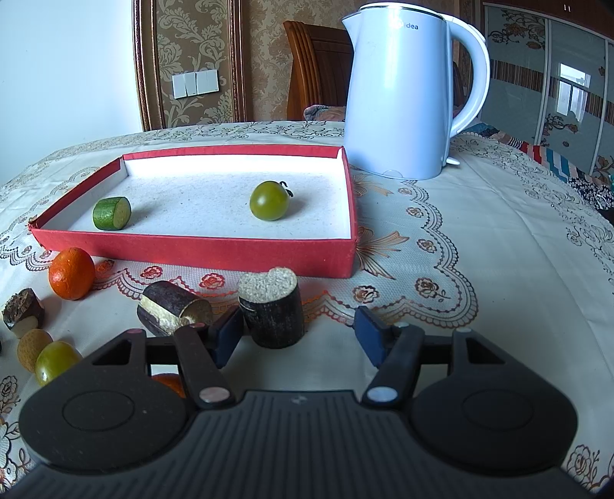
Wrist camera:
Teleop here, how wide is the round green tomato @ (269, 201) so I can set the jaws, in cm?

I'd estimate 3.2 cm.

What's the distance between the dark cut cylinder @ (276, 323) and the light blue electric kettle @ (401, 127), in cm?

Approximately 29.1 cm.

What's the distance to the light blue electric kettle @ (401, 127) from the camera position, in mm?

It's roughly 315 mm from the lens.

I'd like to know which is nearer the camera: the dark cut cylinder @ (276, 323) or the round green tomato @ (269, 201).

Going with the dark cut cylinder.

